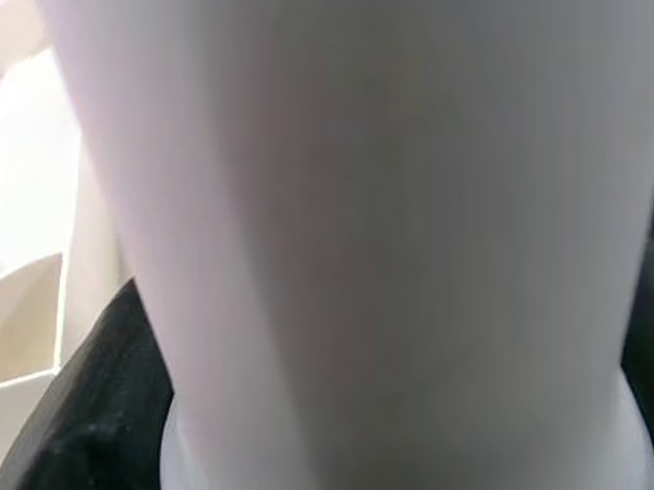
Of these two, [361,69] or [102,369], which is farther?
[102,369]

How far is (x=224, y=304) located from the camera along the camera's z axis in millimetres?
59

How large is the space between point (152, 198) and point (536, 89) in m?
0.035

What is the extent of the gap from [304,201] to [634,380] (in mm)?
41

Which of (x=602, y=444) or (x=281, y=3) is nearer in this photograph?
(x=281, y=3)

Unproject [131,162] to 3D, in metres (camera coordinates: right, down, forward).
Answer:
(-0.018, -0.008, 0.056)

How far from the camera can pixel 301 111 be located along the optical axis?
4.6 centimetres

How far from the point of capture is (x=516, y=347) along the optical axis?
60 mm

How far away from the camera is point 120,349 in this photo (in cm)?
6.8

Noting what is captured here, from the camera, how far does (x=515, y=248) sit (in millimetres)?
54

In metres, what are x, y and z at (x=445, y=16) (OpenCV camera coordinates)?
(0.008, -0.016, 0.043)

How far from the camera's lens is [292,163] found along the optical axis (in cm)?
4.9

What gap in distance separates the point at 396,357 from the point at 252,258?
1.6 centimetres

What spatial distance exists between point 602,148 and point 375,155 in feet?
0.068

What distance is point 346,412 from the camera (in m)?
0.062

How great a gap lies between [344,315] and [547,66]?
27 millimetres

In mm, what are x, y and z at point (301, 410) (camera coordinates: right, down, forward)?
(-2, 16, 62)

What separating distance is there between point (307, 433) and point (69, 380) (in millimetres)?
26

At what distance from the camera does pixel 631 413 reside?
0.213ft

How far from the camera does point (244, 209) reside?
5.2cm
